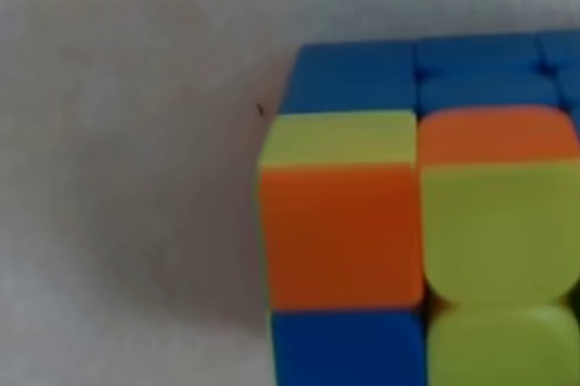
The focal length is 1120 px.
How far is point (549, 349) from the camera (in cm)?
12.9
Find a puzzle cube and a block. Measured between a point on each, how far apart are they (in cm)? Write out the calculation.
Puzzle cube: pixel (547, 181), depth: about 12.1 cm
Block: pixel (350, 368), depth: about 13.0 cm
Difference across the image: about 3.1 cm
Depth difference = 13.0 - 12.1 = 0.9 cm
Straight-line distance = sqrt(difference across the image^2 + depth difference^2) = sqrt(3.1^2 + 0.9^2) = 3.2 cm
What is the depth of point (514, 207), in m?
0.12
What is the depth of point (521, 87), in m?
0.14
